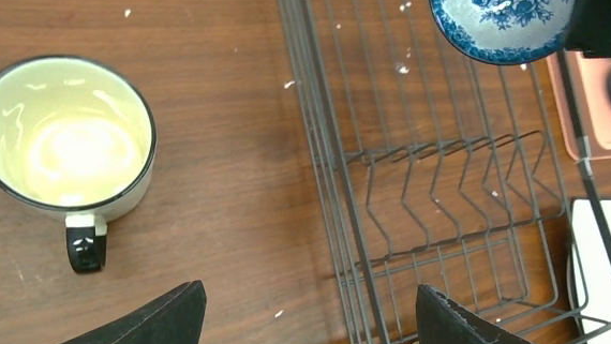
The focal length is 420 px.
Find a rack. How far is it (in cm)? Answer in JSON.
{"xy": [435, 149], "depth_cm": 44.1}
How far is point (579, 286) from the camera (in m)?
0.450
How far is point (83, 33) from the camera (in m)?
0.318
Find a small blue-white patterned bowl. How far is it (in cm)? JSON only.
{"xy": [502, 12], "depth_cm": 31.9}
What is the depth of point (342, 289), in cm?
37.2
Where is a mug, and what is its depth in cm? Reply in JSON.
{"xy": [69, 128], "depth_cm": 29.2}
